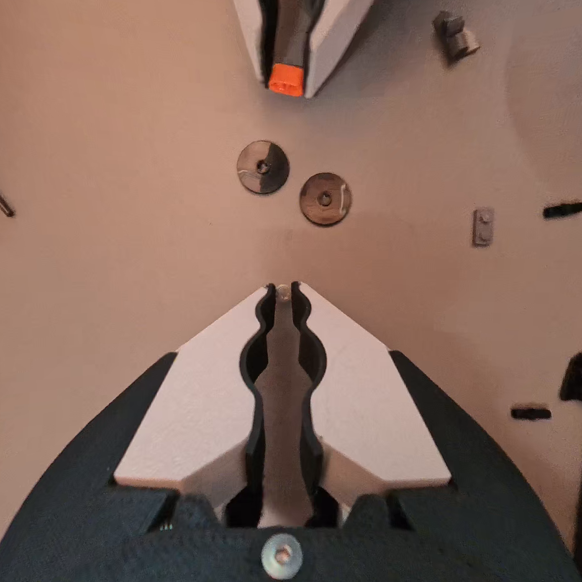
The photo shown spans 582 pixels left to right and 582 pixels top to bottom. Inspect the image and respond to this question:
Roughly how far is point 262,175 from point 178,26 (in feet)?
0.253

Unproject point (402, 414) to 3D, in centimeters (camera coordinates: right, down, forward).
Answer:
(2.5, 2.8, 7.4)

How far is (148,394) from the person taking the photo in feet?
0.258

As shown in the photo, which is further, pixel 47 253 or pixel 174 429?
pixel 47 253

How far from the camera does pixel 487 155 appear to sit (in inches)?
6.52

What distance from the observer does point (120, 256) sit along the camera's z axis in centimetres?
16.2

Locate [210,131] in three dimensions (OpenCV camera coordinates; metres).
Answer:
(-0.038, -0.073, 0.165)

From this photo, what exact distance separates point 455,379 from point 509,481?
10.8 cm

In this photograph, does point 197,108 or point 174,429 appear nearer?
point 174,429

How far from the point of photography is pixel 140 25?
166mm

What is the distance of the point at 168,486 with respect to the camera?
0.193ft

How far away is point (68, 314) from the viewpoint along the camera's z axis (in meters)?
0.161

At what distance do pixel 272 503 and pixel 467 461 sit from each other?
12.7 centimetres

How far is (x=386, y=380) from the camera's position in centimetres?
8.4

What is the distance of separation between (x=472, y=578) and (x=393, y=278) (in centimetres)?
13.0

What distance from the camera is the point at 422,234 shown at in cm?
16.4
